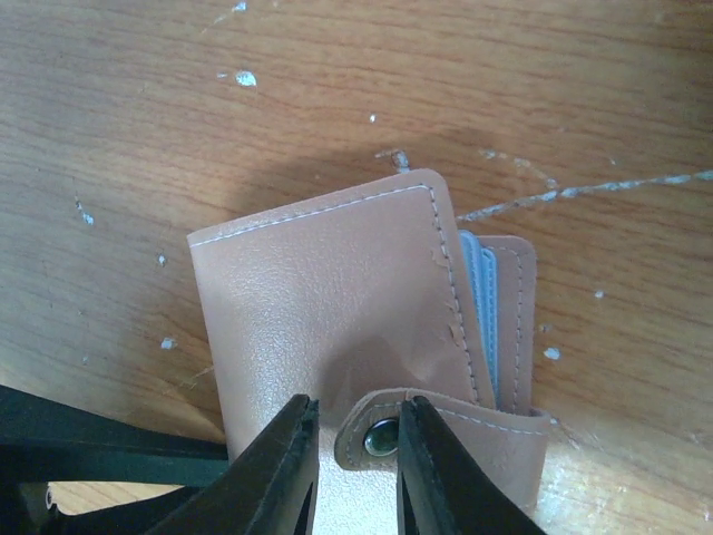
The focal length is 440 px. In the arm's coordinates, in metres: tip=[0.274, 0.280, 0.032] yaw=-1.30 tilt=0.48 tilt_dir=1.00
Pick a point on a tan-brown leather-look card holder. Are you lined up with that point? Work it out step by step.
Tan-brown leather-look card holder: at (338, 301)
Going straight down, the gripper lands at: (362, 414)
Error right in the image: about -0.007 m
Error up in the image: about 0.025 m
Image right, in the arm's axes = (cos(yaw), sin(yaw)) = (cos(-1.30), sin(-1.30)) = (0.267, -0.964)
Image up, in the arm's axes = (-sin(yaw), cos(yaw)) = (0.964, 0.267)
Move = error right * image right + error up * image up = -0.007 * (0.267, -0.964) + 0.025 * (0.964, 0.267) = (0.022, 0.013) m
Goal = tip + move = (0.274, 0.280) + (0.022, 0.013) = (0.296, 0.293) m
Distance to move = sqrt(0.022^2 + 0.013^2) = 0.026 m
Lined up (within 0.02 m)? 0.026 >= 0.02, so no
